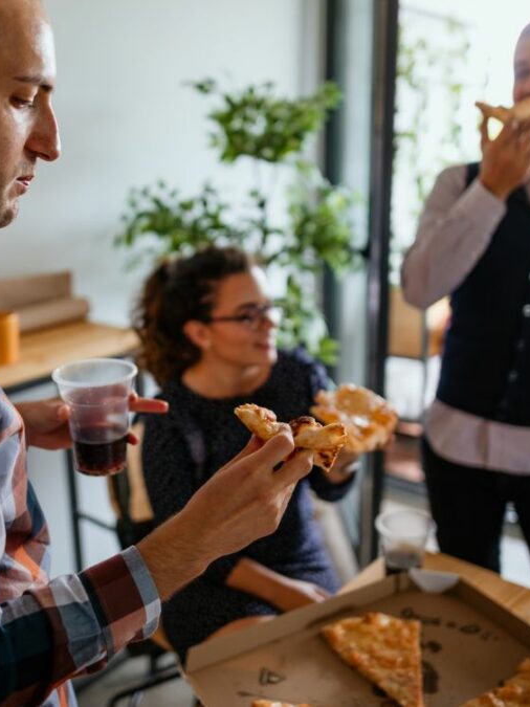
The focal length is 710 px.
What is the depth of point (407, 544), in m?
1.361
